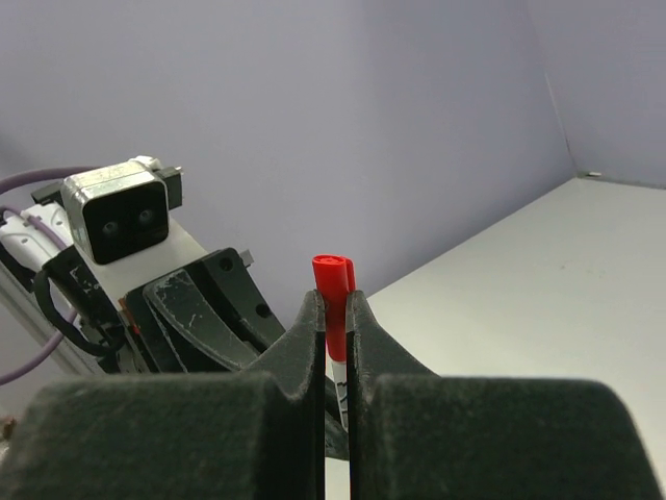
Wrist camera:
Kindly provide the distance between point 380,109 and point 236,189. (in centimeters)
29.0cm
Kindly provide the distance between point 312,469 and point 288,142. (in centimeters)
68.9cm
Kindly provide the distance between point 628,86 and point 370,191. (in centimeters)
44.0cm
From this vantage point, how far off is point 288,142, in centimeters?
71.0cm
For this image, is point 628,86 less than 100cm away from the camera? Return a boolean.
true
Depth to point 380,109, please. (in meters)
0.725m
